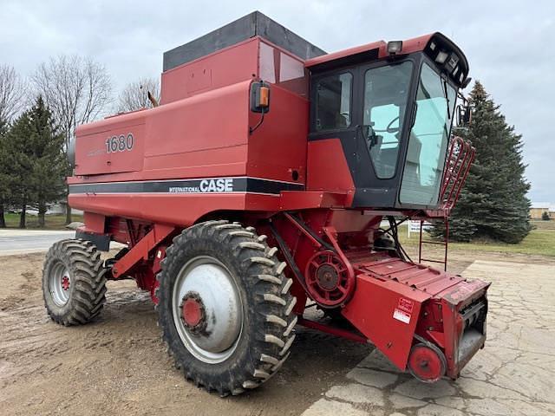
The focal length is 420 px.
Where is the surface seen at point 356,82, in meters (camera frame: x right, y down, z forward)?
(0.78, -1.23, 4.11)

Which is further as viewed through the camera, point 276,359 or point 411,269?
point 411,269

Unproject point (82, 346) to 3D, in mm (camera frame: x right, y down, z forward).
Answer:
(-2157, 1532, 4645)

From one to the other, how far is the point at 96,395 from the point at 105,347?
1.22m

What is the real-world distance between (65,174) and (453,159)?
2702 cm

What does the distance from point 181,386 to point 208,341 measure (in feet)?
1.50

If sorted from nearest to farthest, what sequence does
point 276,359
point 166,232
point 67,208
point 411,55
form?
point 276,359 < point 411,55 < point 166,232 < point 67,208

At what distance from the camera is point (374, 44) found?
3932 mm

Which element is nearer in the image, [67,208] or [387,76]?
[387,76]

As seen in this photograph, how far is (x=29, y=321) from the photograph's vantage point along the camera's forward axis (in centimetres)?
566

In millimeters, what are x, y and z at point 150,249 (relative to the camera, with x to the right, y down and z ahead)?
(-1495, 485, 4934)

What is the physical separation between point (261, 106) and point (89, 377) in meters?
2.88

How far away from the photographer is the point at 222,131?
4.08 meters

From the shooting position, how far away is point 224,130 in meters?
4.07

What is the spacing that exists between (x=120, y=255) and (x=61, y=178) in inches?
932

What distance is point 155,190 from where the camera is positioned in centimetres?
475

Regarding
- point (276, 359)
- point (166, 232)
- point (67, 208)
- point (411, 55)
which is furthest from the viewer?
point (67, 208)

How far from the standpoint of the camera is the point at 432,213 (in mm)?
5031

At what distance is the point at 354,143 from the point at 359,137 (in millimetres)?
77

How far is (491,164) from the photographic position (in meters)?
18.0

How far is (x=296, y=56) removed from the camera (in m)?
4.50

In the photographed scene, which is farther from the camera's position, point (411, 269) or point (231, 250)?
point (411, 269)

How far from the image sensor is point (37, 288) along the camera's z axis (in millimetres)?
7723
